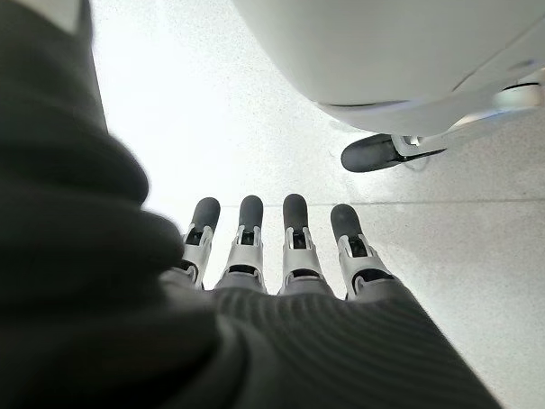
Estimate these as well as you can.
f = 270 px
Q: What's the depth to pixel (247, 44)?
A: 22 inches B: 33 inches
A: A: 22 inches
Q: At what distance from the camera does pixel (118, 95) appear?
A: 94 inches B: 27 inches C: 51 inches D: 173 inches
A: B: 27 inches
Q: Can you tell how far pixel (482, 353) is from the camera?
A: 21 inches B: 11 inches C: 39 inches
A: A: 21 inches
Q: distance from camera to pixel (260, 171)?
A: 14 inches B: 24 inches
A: B: 24 inches
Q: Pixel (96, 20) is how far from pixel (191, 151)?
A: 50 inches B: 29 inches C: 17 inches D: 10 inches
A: C: 17 inches
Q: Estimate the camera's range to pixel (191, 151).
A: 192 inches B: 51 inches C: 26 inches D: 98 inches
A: C: 26 inches
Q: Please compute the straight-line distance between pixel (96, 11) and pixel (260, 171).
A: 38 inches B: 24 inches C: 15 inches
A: B: 24 inches
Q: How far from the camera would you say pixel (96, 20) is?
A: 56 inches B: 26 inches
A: B: 26 inches
